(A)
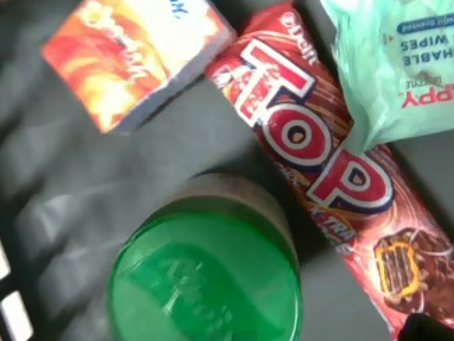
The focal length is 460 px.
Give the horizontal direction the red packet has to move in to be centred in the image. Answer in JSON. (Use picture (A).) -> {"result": "left"}
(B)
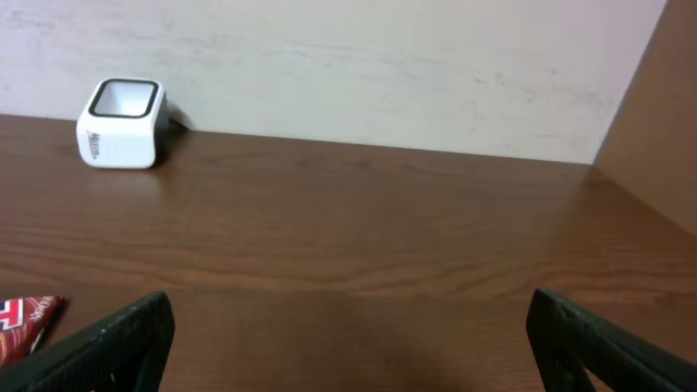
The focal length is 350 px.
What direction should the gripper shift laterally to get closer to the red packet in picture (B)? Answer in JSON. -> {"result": "left"}
